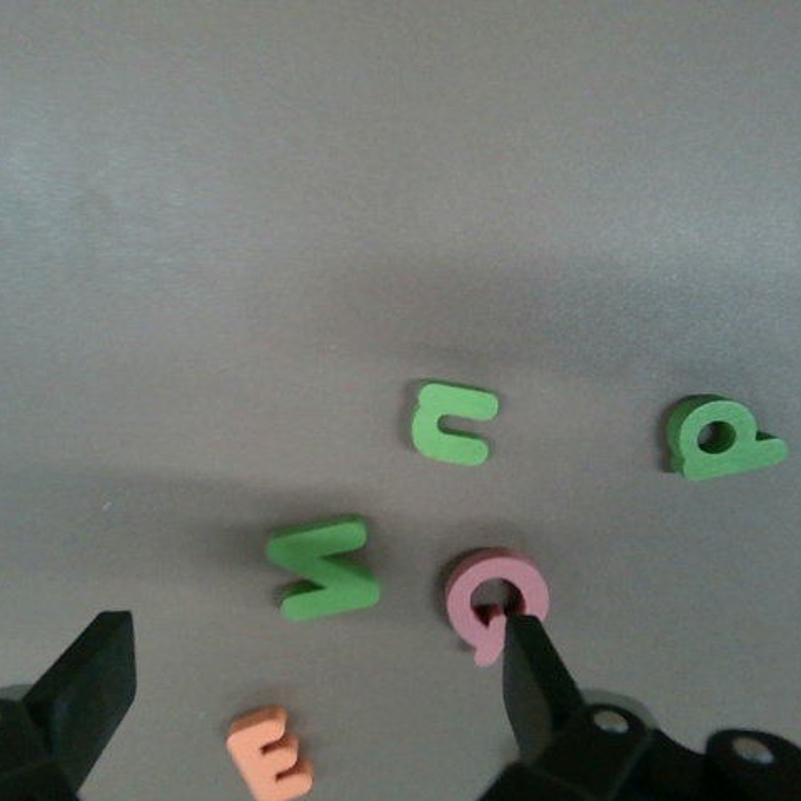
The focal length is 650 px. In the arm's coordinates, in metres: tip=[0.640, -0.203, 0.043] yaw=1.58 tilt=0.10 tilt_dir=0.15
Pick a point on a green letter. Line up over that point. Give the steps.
Green letter: pixel (326, 571)
Where the gripper would land: (324, 579)
Offset right in the image: about 0.000 m
Offset up in the image: about 0.002 m
Image right, in the arm's axes = (cos(yaw), sin(yaw)) = (cos(1.58), sin(1.58)) = (-0.009, 1.000)
Image up, in the arm's axes = (-sin(yaw), cos(yaw)) = (-1.000, -0.009)
Move = offset right * image right + offset up * image up = 0.000 * (-0.009, 1.000) + 0.002 * (-1.000, -0.009) = (-0.002, 0.000) m
Goal = tip + move = (0.640, -0.203) + (-0.002, 0.000) = (0.638, -0.203) m
Distance to move = sqrt((-0.002)^2 + 0.000^2) = 0.002 m
Already lined up (within 0.02 m)? 0.002 < 0.02, so yes
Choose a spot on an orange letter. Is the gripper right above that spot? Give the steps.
Orange letter: pixel (271, 751)
Where the gripper would land: (324, 579)
Offset right in the image: about -0.021 m
Offset up in the image: about -0.065 m
Image right, in the arm's axes = (cos(yaw), sin(yaw)) = (cos(1.58), sin(1.58)) = (-0.009, 1.000)
Image up, in the arm's axes = (-sin(yaw), cos(yaw)) = (-1.000, -0.009)
Move = offset right * image right + offset up * image up = -0.021 * (-0.009, 1.000) + (-0.065) * (-1.000, -0.009) = (0.065, -0.020) m
Goal = tip + move = (0.640, -0.203) + (0.065, -0.020) = (0.705, -0.223) m
Distance to move = sqrt(0.065^2 + (-0.020)^2) = 0.068 m
Lined up (within 0.02 m)? 0.068 >= 0.02, so no
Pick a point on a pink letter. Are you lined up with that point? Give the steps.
Pink letter: pixel (496, 598)
Where the gripper would land: (324, 579)
Offset right in the image: about 0.056 m
Offset up in the image: about -0.012 m
Image right, in the arm's axes = (cos(yaw), sin(yaw)) = (cos(1.58), sin(1.58)) = (-0.009, 1.000)
Image up, in the arm's axes = (-sin(yaw), cos(yaw)) = (-1.000, -0.009)
Move = offset right * image right + offset up * image up = 0.056 * (-0.009, 1.000) + (-0.012) * (-1.000, -0.009) = (0.011, 0.056) m
Goal = tip + move = (0.640, -0.203) + (0.011, 0.056) = (0.651, -0.147) m
Distance to move = sqrt(0.011^2 + 0.056^2) = 0.057 m
Lined up (within 0.02 m)? 0.057 >= 0.02, so no
